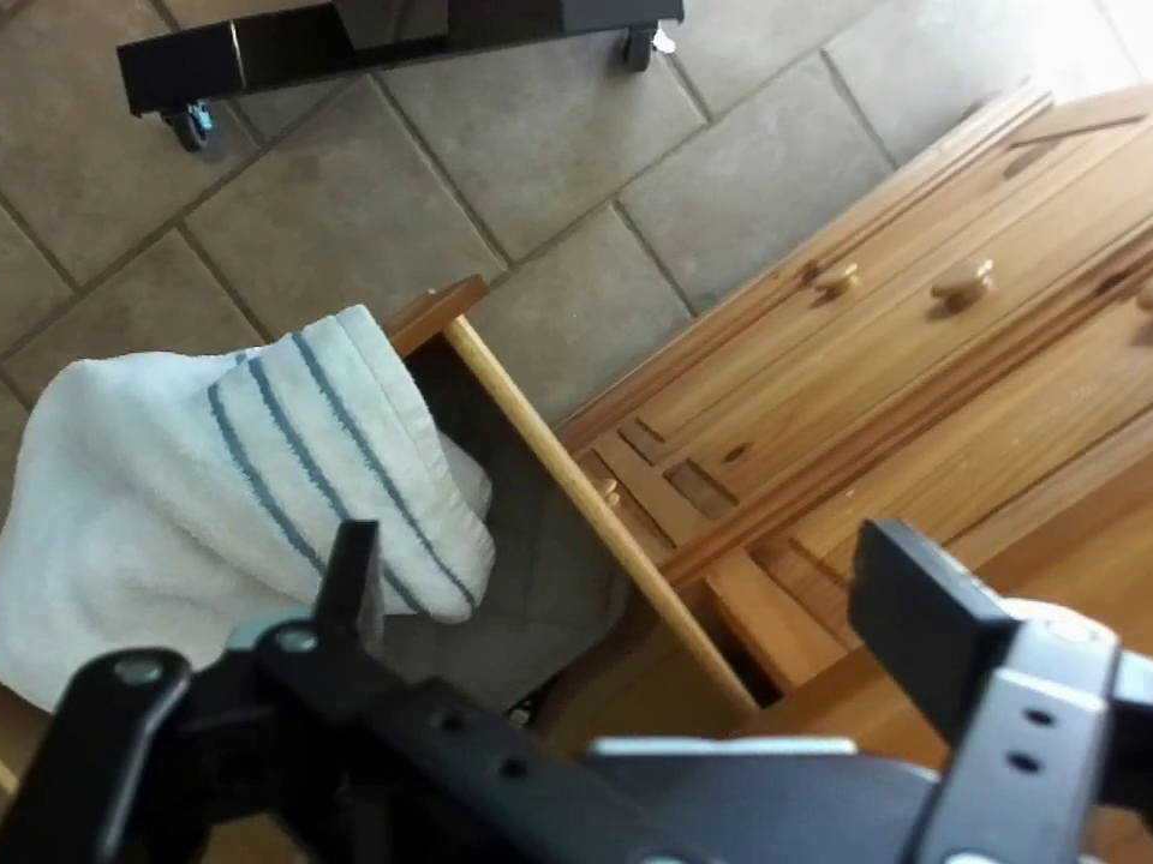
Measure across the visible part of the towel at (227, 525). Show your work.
Actual size ≈ 13.6 cm
Endpoints: (191, 357), (248, 619)
Apparent size = √((248 - 191)² + (619 - 357)²) = 268 px
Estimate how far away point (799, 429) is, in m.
0.698
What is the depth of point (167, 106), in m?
0.979
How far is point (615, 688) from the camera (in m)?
0.544
